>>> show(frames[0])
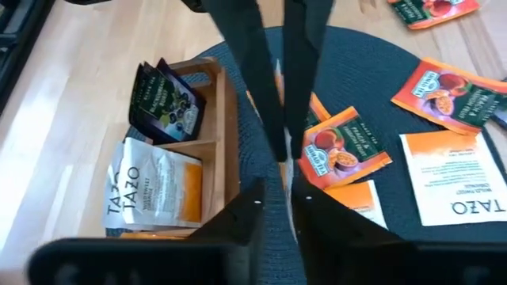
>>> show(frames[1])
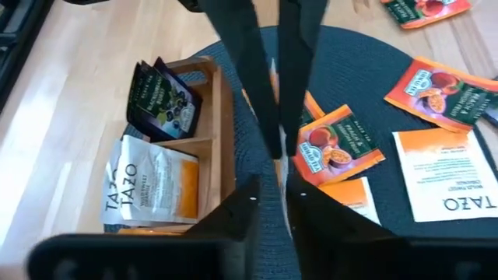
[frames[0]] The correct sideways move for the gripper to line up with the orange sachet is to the right.
